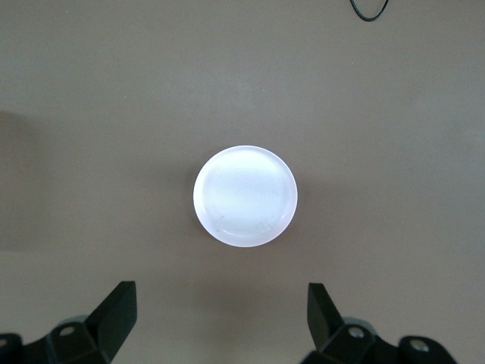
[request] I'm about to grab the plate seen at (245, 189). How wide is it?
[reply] 0.185 m
